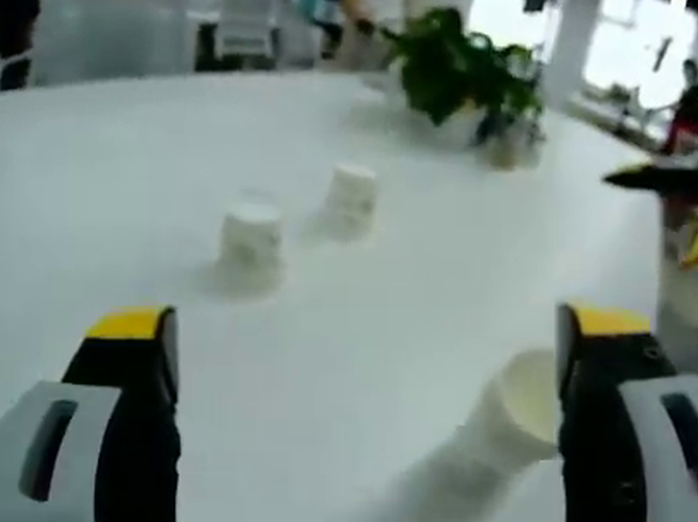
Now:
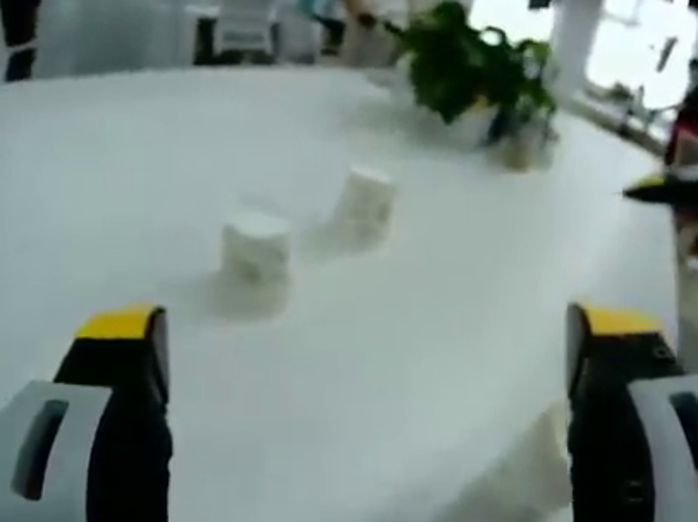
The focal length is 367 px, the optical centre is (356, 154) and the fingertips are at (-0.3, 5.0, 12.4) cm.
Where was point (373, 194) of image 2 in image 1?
[359, 188]
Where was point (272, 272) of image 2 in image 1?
[266, 257]
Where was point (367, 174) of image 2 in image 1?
[353, 170]
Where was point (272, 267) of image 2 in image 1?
[266, 252]
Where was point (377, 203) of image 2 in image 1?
[362, 196]
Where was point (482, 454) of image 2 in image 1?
[452, 426]
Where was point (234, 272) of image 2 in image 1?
[232, 256]
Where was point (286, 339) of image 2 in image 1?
[280, 323]
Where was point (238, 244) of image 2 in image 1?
[236, 233]
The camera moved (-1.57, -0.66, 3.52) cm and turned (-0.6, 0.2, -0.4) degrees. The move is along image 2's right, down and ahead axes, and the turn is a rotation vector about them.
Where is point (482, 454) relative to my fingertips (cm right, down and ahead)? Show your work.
In image 1: (452, 426)
Lens distortion: too large to triangulate
Depth ≈ 18.9 cm
Right of the camera ≈ 9.2 cm
Down from the camera ≈ 22.0 cm
From the fingertips = (right, down, depth) - fingertips = (9.2, 22.0, 18.9) - (-0.3, 5.0, 12.4) = (9.5, 17.0, 6.5) cm
Between the fingers? no
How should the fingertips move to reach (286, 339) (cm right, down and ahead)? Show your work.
In image 1: (280, 323)
Lens distortion: too large to triangulate
Depth ≈ 26.6 cm
Right of the camera ≈ -5.7 cm
Down from the camera ≈ 15.0 cm
From the fingertips = (right, down, depth) - fingertips = (-5.7, 15.0, 26.6) - (-0.3, 5.0, 12.4) = (-5.4, 10.0, 14.2) cm
Between the fingers? no
